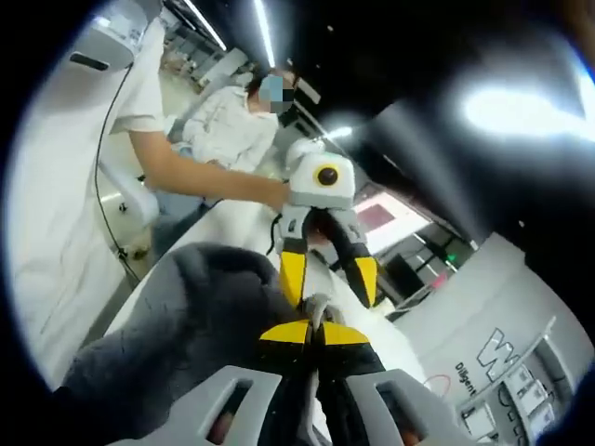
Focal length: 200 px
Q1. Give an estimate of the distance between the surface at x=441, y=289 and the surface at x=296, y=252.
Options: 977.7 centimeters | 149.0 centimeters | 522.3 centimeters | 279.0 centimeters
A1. 279.0 centimeters

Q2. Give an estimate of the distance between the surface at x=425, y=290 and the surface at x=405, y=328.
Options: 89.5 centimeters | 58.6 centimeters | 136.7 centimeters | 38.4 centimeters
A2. 58.6 centimeters

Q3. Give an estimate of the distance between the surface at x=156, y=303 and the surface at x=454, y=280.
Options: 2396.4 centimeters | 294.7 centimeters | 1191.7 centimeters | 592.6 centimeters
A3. 294.7 centimeters

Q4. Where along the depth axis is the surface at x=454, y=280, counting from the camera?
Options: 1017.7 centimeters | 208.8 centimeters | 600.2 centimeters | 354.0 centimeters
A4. 208.8 centimeters

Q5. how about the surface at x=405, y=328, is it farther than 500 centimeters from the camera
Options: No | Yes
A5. No

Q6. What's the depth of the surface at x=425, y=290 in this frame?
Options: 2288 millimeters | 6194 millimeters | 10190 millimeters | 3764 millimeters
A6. 2288 millimeters

